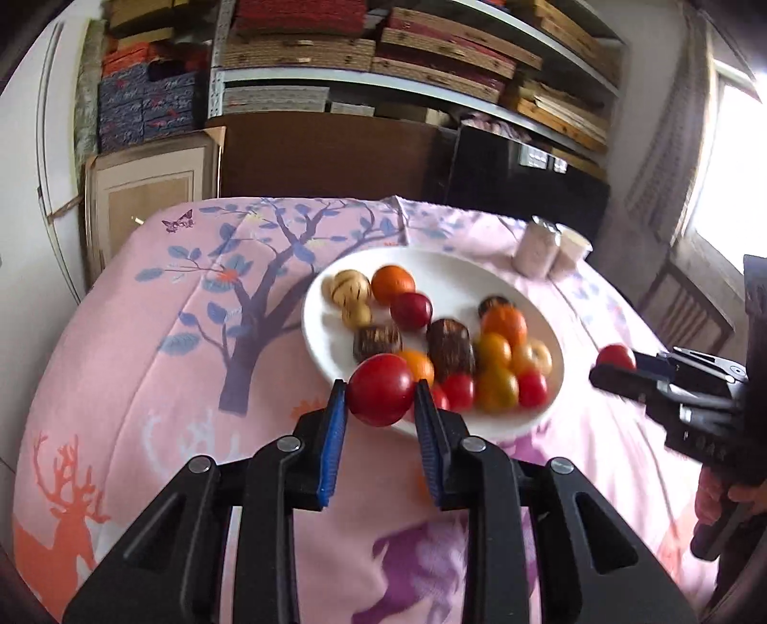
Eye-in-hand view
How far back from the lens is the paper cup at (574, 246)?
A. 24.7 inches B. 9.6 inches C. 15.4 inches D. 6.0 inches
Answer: C
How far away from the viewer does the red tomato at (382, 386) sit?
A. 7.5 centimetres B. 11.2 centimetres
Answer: B
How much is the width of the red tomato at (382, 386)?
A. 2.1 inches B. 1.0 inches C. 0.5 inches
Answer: B
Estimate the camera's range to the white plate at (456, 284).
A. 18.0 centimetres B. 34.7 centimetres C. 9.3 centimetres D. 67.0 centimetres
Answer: B
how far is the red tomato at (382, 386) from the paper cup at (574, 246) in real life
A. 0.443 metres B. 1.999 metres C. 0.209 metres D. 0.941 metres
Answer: A
